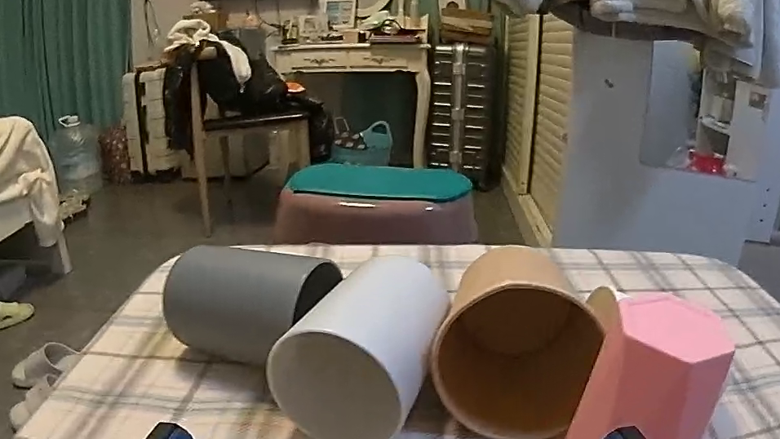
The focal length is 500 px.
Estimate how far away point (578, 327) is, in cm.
25.8
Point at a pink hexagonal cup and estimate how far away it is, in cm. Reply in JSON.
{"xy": [657, 379], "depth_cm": 16.1}
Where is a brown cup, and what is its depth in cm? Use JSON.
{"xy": [516, 346], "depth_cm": 30.3}
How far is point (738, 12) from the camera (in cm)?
72.2
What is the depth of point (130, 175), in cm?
258.2
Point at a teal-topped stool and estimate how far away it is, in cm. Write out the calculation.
Position in the image: (325, 202)
Endpoints: (278, 203), (471, 203)
Apparent span = 471 - 278 = 193 px
Actual span ≈ 31.4 cm
Depth = focal length * actual span / apparent span = 500 * 31.4 / 193 = 81.3 cm
